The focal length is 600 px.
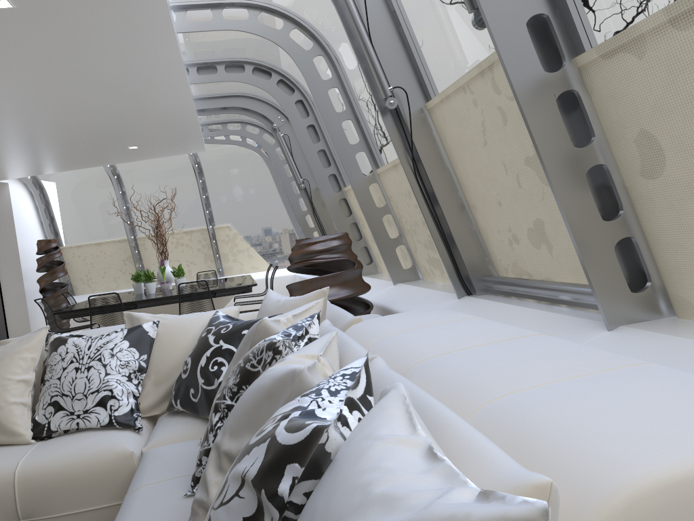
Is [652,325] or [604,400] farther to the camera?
[652,325]

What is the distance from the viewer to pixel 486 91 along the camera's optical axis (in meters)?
2.85

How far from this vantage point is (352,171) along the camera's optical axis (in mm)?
5206

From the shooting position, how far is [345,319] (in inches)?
106

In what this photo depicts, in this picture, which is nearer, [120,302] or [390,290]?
[390,290]

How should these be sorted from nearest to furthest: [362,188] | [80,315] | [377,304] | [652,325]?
[652,325] < [377,304] < [362,188] < [80,315]

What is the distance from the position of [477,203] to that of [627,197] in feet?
4.22

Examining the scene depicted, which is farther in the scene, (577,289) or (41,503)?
(577,289)

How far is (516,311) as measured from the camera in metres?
3.02

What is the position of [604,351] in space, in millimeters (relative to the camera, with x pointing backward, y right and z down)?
(-1454, 622, 219)

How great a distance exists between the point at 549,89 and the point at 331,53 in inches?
127

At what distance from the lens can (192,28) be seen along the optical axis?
4935 millimetres

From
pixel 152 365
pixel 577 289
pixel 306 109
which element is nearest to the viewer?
pixel 577 289

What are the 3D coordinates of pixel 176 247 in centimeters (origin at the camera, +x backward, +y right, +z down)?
(-1172, -332, -24)

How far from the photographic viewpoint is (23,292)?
10623 mm

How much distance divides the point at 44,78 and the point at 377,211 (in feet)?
10.2

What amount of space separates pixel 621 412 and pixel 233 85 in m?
7.20

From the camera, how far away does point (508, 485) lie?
0.79 m

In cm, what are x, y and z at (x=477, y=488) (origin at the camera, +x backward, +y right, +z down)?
(-65, 14, 25)

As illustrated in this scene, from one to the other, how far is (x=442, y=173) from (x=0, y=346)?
256 cm

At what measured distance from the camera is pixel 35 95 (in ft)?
18.6

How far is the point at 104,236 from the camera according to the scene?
38.5ft

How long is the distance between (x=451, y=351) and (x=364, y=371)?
415mm
